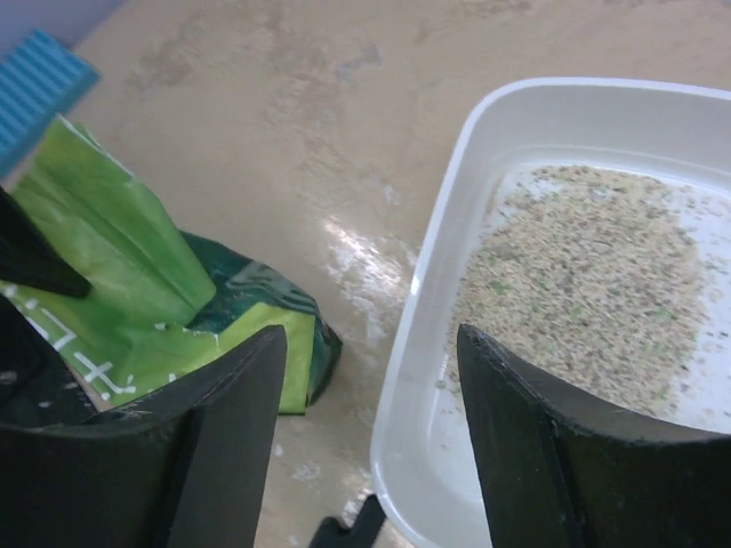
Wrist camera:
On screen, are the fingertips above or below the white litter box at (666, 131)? below
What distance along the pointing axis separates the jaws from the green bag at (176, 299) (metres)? 0.080 metres
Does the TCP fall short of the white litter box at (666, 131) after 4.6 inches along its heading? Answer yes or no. yes
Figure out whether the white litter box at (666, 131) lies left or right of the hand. right
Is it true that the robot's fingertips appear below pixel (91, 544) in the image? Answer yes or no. no
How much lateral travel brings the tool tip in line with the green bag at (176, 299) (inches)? left 4.6 inches
